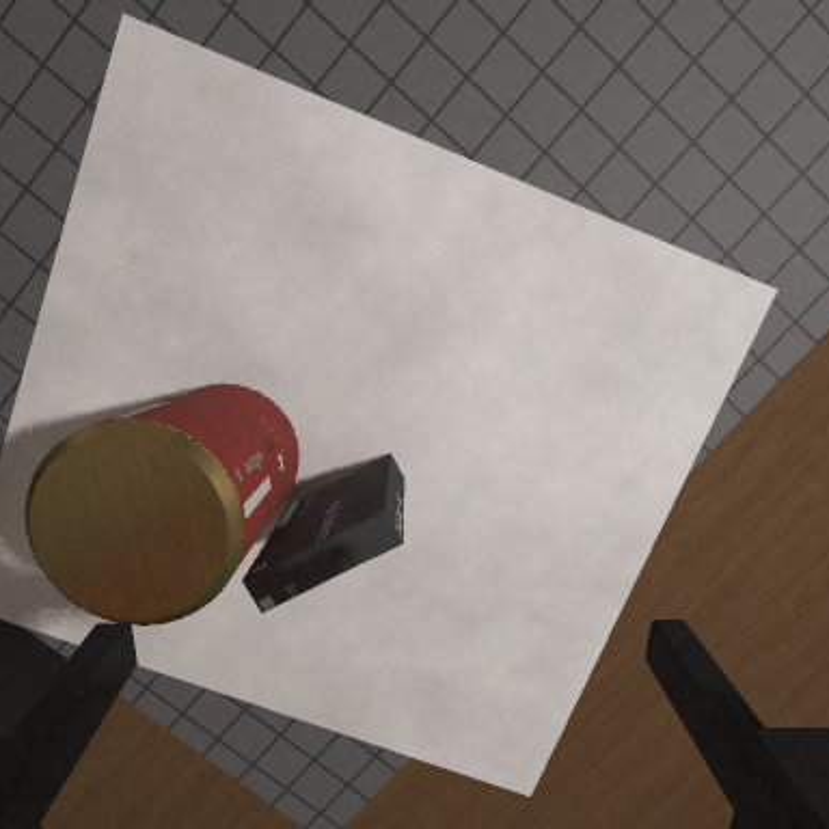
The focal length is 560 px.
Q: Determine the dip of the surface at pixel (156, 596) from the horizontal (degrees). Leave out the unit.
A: 0
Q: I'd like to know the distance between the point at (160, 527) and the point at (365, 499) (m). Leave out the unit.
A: 0.08
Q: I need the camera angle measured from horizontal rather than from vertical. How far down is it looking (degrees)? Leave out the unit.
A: 80
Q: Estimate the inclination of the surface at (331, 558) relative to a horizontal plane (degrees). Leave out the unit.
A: 0
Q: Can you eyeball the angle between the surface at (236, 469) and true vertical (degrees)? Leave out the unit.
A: 1
